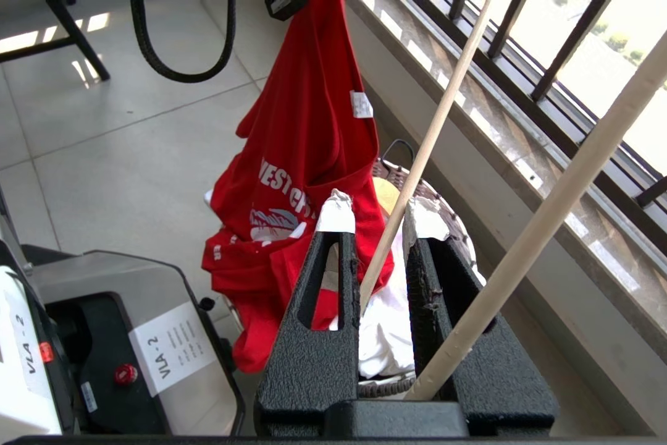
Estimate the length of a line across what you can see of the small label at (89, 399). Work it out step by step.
True size ≈ 4.1 cm
Endpoints: (84, 382), (93, 411)
Apparent size = √((93 − 84)² + (411 − 382)²) = 30 px
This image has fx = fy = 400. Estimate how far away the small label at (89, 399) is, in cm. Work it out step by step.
Depth = focal length × true size ÷ apparent size = 400 × 4.1 ÷ 30 = 54.7 cm
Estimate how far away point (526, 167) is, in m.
0.754
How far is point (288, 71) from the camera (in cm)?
40.1
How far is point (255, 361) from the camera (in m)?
0.481
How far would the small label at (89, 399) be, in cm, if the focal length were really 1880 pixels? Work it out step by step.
Depth = focal length × true size ÷ apparent size = 1880 × 4.1 ÷ 30 = 256.9 cm
